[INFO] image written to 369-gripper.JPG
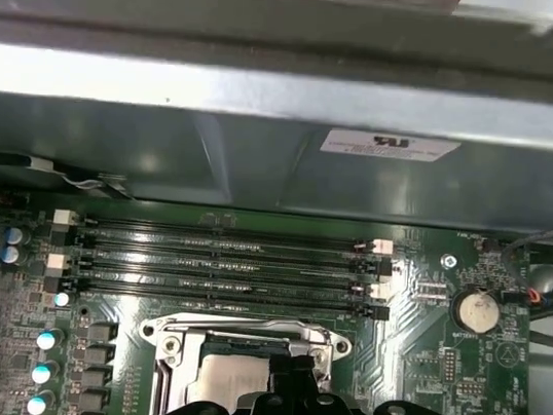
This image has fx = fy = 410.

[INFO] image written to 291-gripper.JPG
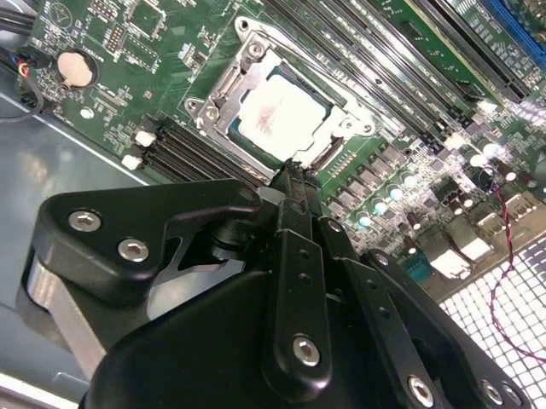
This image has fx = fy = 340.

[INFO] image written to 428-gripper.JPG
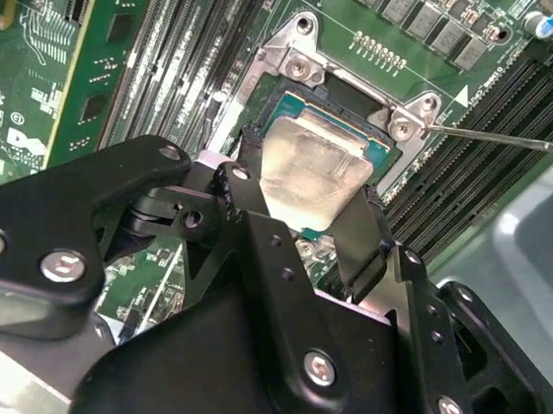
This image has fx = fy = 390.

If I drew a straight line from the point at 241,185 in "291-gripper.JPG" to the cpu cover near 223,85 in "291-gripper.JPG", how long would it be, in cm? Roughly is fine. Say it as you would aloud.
Ten centimetres
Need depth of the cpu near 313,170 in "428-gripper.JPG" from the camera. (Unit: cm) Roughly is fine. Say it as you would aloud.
Fourteen centimetres
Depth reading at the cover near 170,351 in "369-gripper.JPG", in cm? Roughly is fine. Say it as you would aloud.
Nineteen centimetres
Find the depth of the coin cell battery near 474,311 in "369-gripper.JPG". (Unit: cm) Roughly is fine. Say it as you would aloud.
Twenty centimetres
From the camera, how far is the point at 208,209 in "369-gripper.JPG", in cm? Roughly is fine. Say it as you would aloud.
Twenty centimetres
